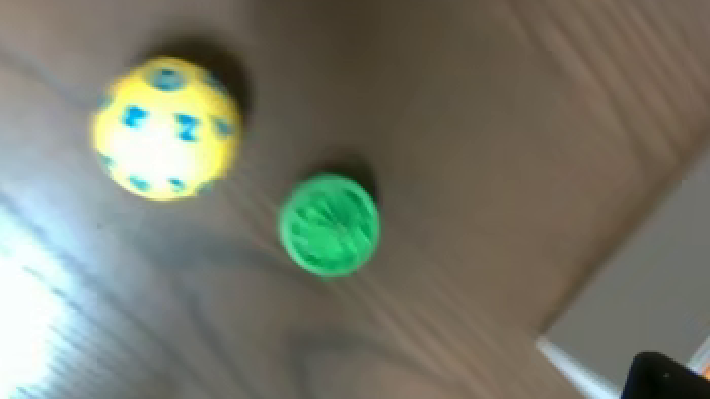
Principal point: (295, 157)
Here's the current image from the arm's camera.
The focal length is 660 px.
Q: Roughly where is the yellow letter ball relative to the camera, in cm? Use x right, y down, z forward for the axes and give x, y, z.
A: (-5.5, -1.4, 28.1)
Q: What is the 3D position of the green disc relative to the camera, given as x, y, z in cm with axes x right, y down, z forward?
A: (1.7, 3.5, 34.2)
